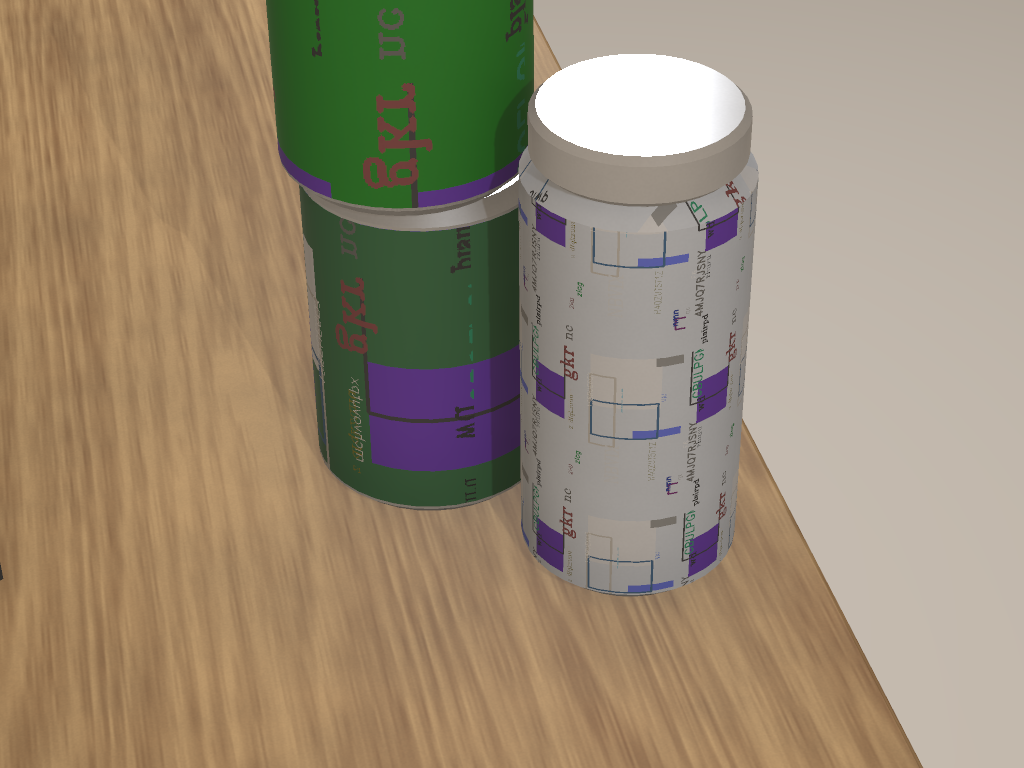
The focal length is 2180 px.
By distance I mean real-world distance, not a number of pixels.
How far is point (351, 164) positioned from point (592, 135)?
73 millimetres

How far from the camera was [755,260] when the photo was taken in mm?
2201

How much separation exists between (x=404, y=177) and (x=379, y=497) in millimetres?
120

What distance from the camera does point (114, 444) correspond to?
706 mm

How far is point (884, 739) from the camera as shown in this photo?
59.6 centimetres

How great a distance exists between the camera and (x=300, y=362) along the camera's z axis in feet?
2.432

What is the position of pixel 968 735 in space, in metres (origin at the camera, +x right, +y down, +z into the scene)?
(0.349, 0.269, 1.664)

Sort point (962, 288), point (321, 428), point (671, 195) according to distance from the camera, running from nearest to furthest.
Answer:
point (671, 195) → point (321, 428) → point (962, 288)

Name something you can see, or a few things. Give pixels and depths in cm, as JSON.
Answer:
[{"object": "can", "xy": [417, 349], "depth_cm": 63.6}]

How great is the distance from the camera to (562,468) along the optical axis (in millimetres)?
617

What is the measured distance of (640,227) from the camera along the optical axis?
562mm

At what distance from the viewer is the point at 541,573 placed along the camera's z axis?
653 millimetres

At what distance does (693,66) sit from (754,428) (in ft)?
4.594

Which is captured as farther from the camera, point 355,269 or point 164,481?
point 164,481

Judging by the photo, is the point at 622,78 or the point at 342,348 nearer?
the point at 622,78

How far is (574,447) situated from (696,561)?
0.056 m

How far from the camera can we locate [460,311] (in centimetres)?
63.0

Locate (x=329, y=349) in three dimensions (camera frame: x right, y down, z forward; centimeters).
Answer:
(-5.5, -1.0, 65.3)
